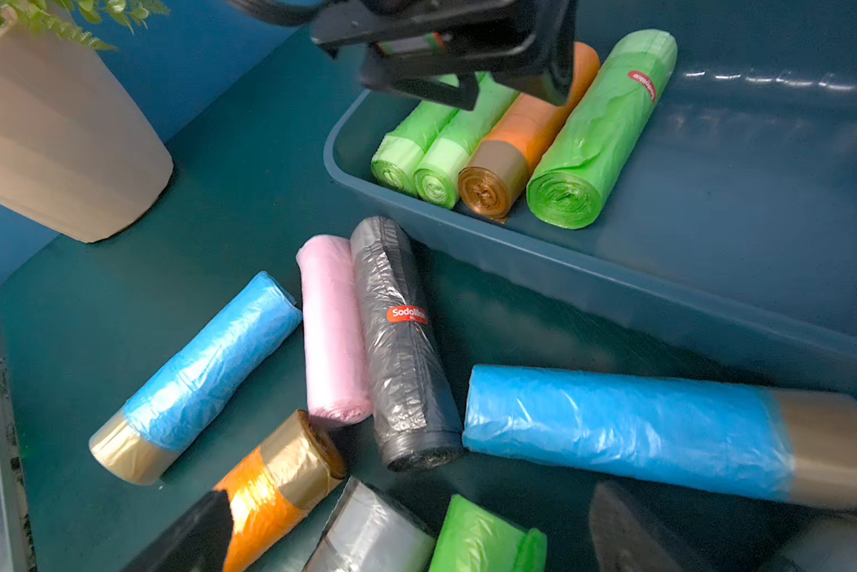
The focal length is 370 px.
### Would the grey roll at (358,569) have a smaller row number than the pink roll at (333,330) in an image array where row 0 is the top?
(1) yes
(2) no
(2)

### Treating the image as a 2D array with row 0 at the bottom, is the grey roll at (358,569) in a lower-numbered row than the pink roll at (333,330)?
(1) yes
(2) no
(1)

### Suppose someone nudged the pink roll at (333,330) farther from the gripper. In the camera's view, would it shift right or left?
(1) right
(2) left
(2)

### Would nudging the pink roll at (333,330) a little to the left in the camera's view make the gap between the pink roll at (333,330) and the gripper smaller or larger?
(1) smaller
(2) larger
(2)

